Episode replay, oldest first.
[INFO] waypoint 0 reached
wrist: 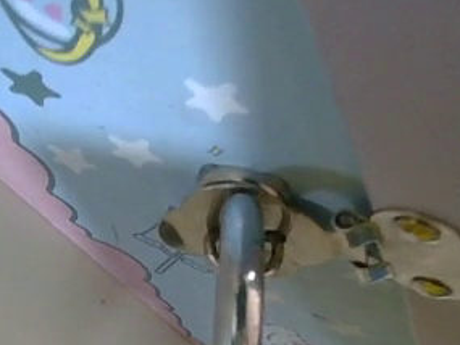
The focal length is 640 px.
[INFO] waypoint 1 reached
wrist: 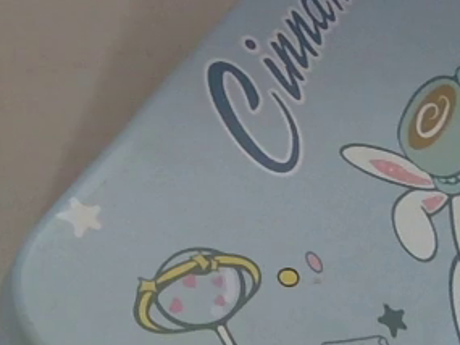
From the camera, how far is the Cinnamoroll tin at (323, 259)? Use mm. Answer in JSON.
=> {"value_mm": 107}
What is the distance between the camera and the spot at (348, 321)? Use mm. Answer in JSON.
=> {"value_mm": 105}
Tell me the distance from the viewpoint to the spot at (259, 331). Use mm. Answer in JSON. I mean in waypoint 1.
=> {"value_mm": 97}
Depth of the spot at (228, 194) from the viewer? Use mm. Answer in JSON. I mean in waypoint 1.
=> {"value_mm": 106}
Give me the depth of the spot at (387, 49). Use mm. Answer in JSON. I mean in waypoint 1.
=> {"value_mm": 140}
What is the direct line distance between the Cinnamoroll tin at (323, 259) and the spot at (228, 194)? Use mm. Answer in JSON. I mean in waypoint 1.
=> {"value_mm": 19}
